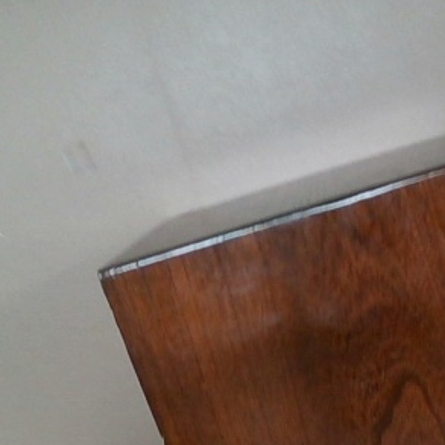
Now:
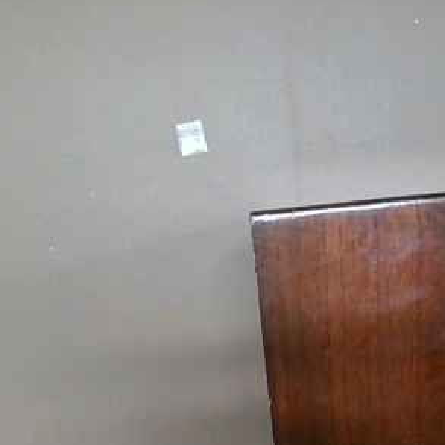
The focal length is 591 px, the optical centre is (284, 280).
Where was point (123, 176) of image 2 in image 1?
[25, 211]
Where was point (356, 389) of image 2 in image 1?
[239, 414]
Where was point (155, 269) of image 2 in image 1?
[79, 293]
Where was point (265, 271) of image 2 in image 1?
[125, 324]
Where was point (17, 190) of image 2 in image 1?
out of view
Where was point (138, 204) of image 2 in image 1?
[46, 235]
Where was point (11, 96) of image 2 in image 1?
out of view
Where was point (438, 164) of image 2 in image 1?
[330, 135]
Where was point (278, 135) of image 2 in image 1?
[164, 139]
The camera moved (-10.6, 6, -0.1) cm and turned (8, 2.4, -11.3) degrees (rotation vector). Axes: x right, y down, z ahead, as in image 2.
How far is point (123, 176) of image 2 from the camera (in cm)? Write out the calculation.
Same point in image 1: (25, 211)
Lens distortion: small
Without the rotation = (25, 211) rotated by (-8, -2.4, 11.3) degrees = (9, 241)
Disparity in x = 9 − 123 = -114 px
Pixels from centre = 9 − 284 = -275 px
Depth = (focal length × move right − pixels from centre × move ahead) ÷ disparity = (591 × (-10.6) − (-275) × (-0.1)) ÷ (-114) = (-6264.6 − 27.5) ÷ (-114) = -6292.1 ÷ (-114) = 55.2 cm
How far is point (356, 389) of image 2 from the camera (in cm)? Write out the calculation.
Same point in image 1: (239, 414)
Lens distortion: small
Without the rotation = (239, 414) rotated by (-8, -2.4, 11.3) degrees = (177, 490)
Disparity in x = 177 − 356 = -179 px
Pixels from centre = 177 − 284 = -107 px
Depth = (focal length × move right − pixels from centre × move ahead) ÷ disparity = (591 × (-10.6) − (-107) × (-0.1)) ÷ (-179) = (-6264.6 − 10.7) ÷ (-179) = -6275.3 ÷ (-179) = 35.1 cm
